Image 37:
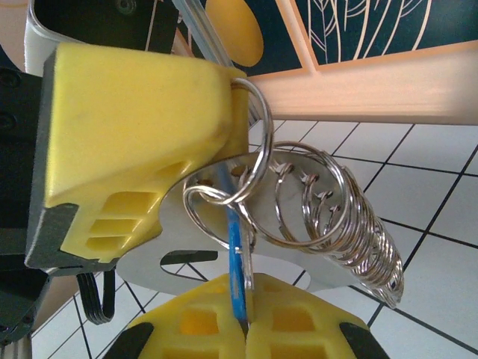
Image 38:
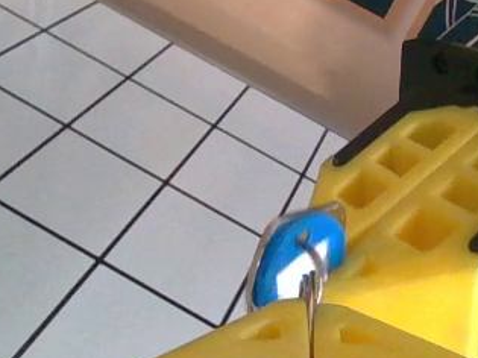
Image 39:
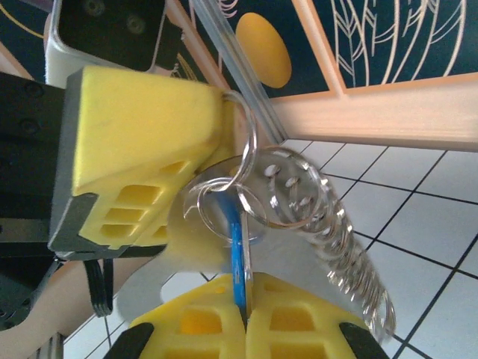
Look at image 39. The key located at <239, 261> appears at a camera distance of 8 cm.
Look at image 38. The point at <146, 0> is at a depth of 76 cm.
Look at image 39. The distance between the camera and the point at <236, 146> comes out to 7 cm.
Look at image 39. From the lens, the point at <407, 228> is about 39 cm away.
